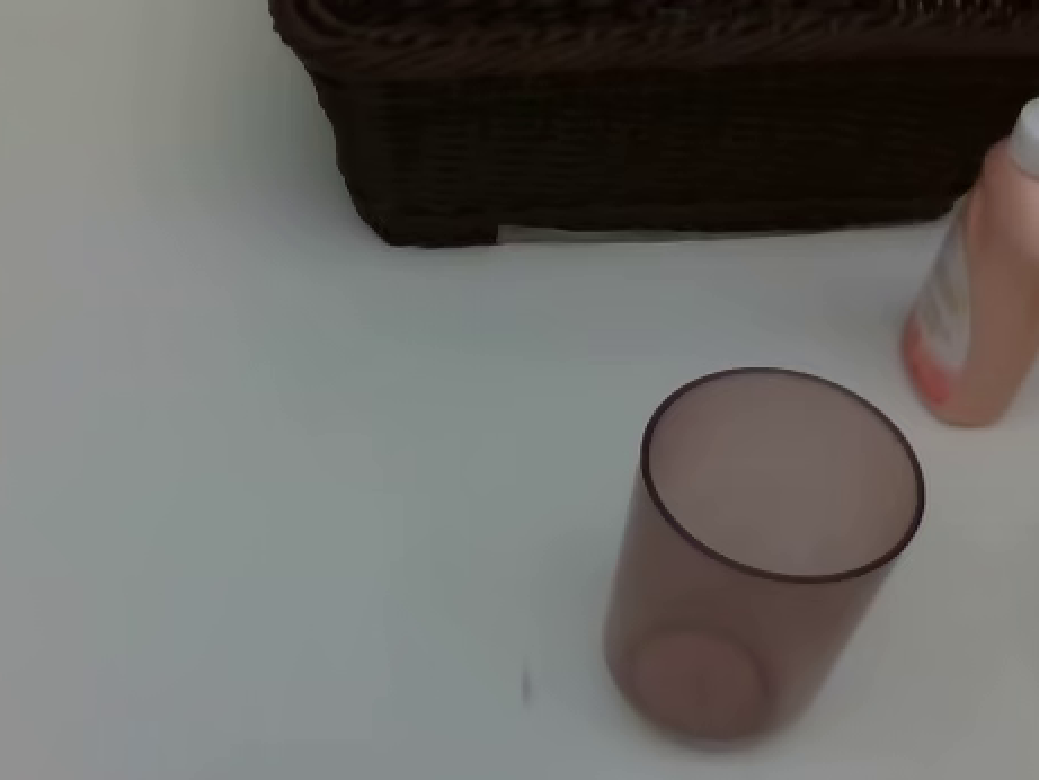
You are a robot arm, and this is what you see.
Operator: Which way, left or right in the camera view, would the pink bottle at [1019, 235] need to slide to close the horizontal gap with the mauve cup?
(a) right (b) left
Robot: b
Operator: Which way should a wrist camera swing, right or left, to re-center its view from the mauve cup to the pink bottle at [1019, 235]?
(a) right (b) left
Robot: a
